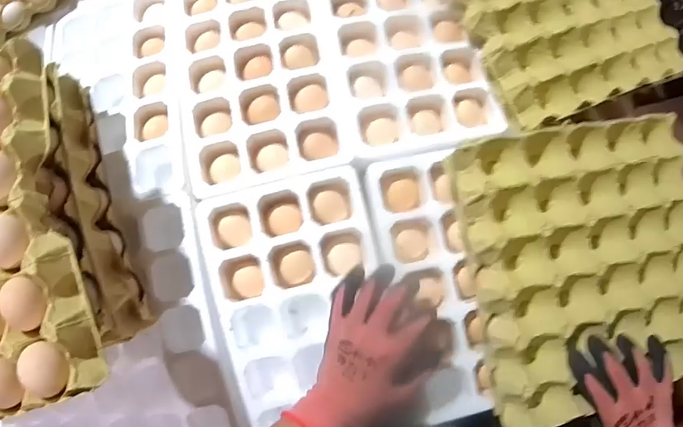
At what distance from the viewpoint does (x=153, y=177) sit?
57.8 cm

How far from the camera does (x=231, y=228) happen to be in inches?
20.94

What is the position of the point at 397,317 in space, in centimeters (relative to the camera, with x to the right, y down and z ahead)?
(5.2, 9.7, 44.2)

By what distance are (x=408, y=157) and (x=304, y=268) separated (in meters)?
0.166

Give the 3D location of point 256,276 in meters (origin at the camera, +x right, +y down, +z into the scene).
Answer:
(-0.093, 0.067, 0.515)

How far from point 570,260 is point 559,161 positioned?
4.06 inches

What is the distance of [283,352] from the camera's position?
49.4 centimetres

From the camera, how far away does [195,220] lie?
1.695 ft

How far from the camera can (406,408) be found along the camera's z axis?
0.454 m

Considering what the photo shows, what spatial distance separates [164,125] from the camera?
0.536 meters

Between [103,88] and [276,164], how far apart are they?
249 millimetres

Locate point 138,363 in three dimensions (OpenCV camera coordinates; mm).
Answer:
(-233, 164, 494)

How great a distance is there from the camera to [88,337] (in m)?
0.309

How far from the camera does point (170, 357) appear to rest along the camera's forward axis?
0.491 meters

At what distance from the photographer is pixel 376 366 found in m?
0.419

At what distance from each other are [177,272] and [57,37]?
37.3 cm
